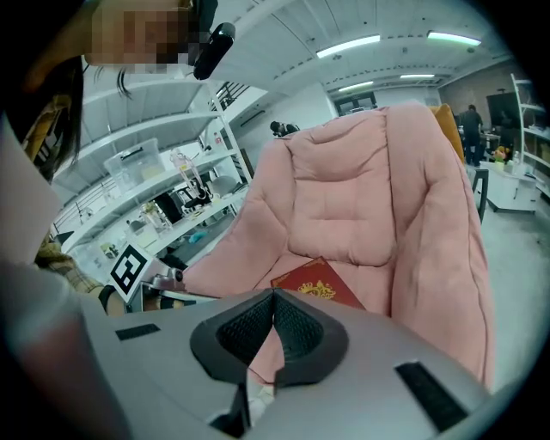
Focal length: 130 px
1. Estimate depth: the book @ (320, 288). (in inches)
Maybe 11.0 inches.
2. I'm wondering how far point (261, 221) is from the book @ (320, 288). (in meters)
Straight line: 0.281 meters.
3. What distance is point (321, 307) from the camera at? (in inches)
3.1 inches or so.
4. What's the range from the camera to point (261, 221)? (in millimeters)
Point (261, 221) sits about 452 millimeters away.
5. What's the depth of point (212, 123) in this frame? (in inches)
Estimated at 43.7 inches.
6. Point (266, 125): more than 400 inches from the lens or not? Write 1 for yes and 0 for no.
0
